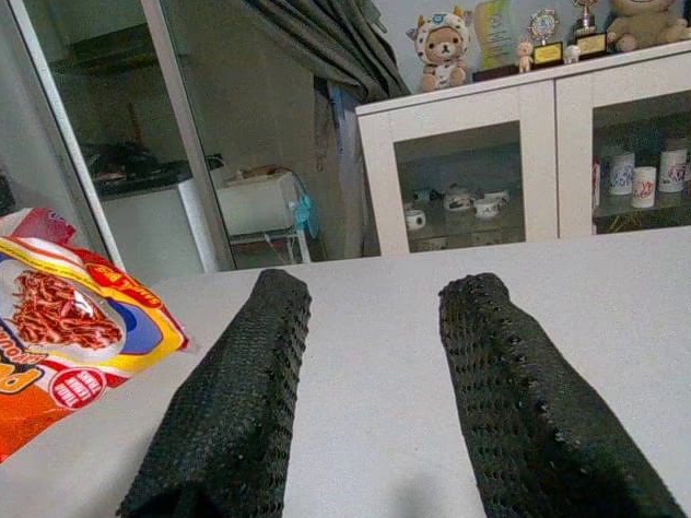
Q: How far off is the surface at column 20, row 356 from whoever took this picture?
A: In this image, the depth of the surface at column 20, row 356 is roughly 6.6 inches.
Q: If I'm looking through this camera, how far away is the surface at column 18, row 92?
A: The image puts the surface at column 18, row 92 at a depth of 46.6 inches.
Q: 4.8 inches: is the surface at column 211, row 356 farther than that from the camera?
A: No.
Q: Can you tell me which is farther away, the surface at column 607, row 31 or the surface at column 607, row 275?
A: Between the surface at column 607, row 275 and the surface at column 607, row 31, the one that lies farther from the camera is the surface at column 607, row 31.
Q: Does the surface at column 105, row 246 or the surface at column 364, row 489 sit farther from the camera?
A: Depth comparison of the surface at column 105, row 246 and the surface at column 364, row 489: the farther is the surface at column 105, row 246.
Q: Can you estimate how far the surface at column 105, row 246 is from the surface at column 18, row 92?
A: Going straight from the surface at column 18, row 92 to the surface at column 105, row 246 covers 18.7 inches.
